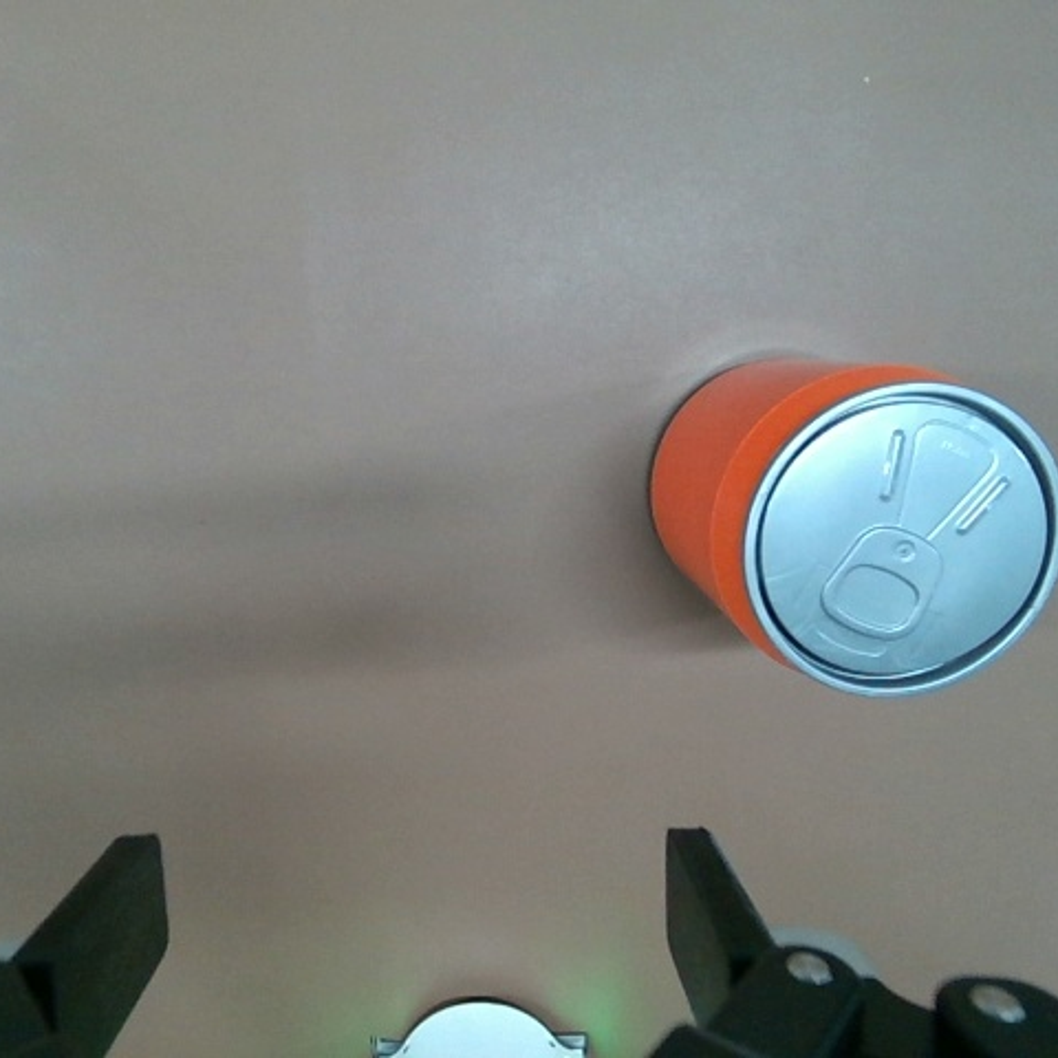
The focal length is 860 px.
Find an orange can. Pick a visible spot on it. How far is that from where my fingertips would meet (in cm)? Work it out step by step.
Where the fingertips would meet: pixel (416, 843), depth: about 16.4 cm
Orange can: pixel (867, 512), depth: about 43.7 cm
Ahead = object depth - fingertip depth = 43.7 - 16.4 = 27.3 cm
Right of the fingertips: about 21.4 cm
Down from the fingertips: about -7.0 cm
Straight-line distance = sqrt(ahead^2 + right^2 + down^2) = sqrt(27.3^2 + 21.4^2 + (-7.0)^2) = 35.4 cm
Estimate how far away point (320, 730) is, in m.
0.679
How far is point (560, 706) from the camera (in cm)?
67.1
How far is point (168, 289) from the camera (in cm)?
60.6
